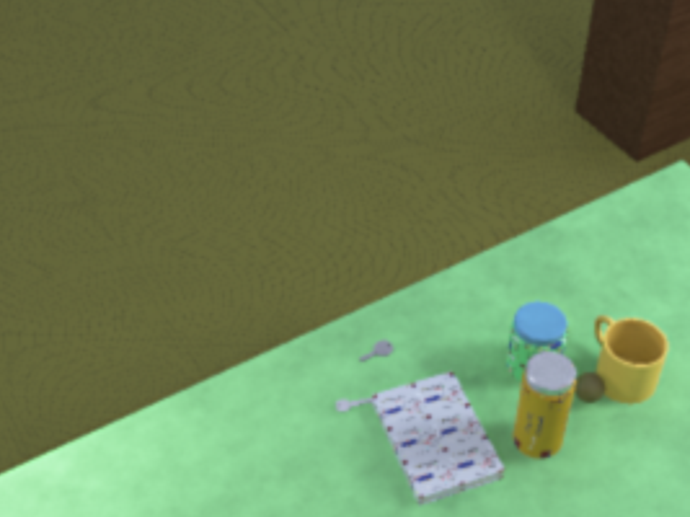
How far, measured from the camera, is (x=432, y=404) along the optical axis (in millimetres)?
1451

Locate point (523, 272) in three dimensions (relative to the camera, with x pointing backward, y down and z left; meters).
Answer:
(-1.646, 0.023, -0.273)

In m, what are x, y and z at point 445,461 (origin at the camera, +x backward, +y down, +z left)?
(-1.386, 0.262, -0.130)

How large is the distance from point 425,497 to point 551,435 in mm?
180

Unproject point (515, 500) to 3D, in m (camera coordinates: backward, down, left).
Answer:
(-1.363, 0.309, -0.218)

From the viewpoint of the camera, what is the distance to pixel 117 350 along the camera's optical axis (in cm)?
272.9

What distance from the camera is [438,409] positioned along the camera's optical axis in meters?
1.44

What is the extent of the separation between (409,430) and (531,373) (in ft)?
0.65

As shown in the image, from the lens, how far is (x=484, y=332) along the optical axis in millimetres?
1563

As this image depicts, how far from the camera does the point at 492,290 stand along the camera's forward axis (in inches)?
63.81

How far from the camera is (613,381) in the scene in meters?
1.45

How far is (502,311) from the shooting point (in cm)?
159.1

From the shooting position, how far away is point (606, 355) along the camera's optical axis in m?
1.44

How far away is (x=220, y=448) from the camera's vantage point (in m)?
1.43
